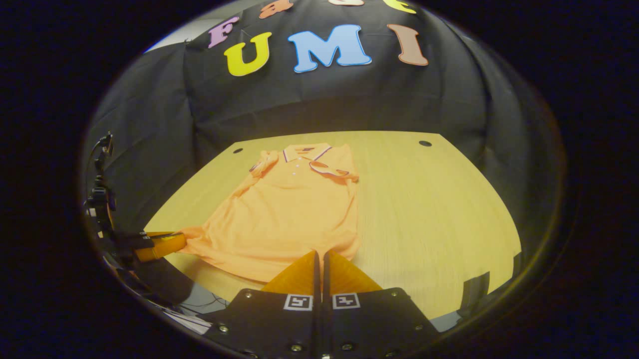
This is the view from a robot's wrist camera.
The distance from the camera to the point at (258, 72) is 539mm.
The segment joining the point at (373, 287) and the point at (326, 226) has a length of 197mm.
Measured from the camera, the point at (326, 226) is 273mm away.
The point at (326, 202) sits 323mm from the camera.
